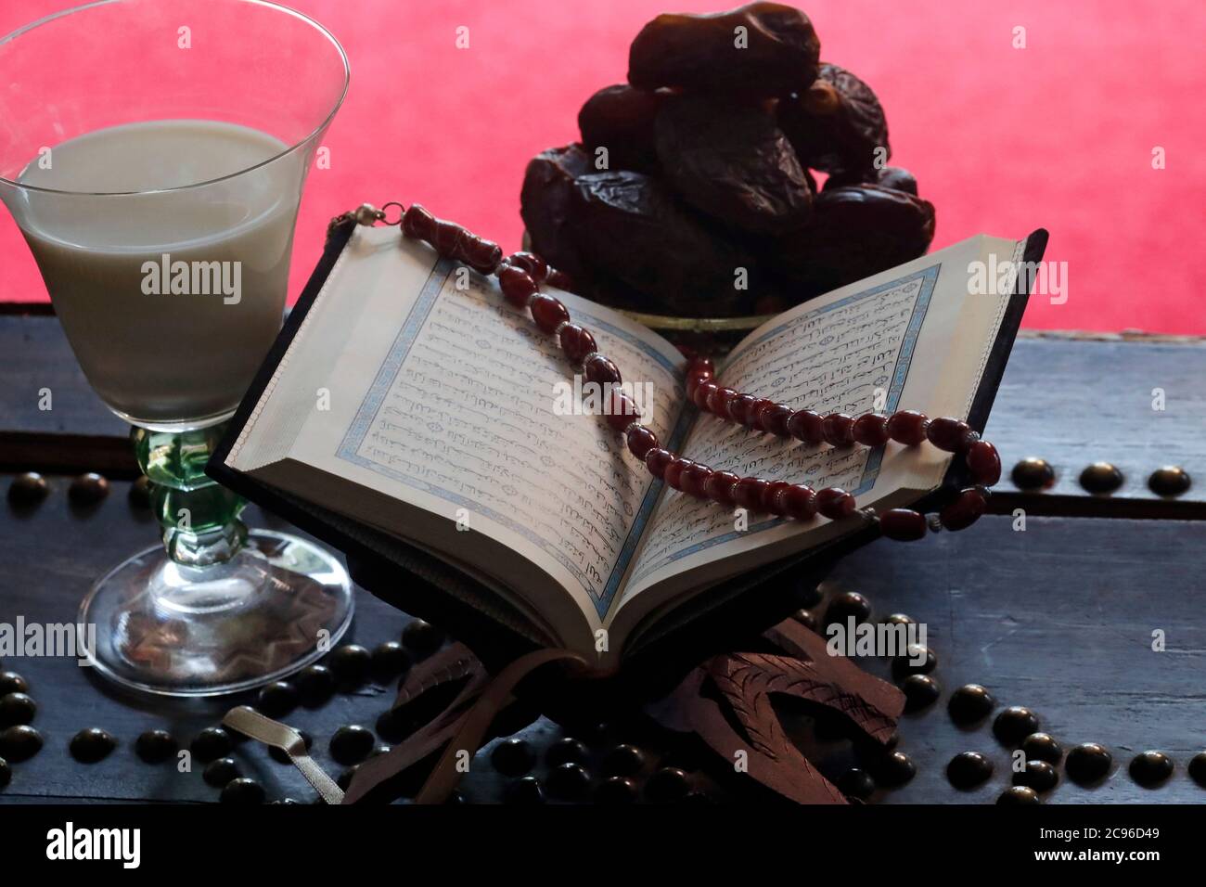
Does a 2 inches opening suffice to grasp the single date fruit at pixel 656,244 across its width? Answer in JSON.
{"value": true}

Identify the one closer to the camera: the silver glass base or the open quran book. Answer in JSON.
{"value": "open quran book"}

What is the longest measurement of the open quran book? Use inches. Answer in JSON.
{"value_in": 6.4}

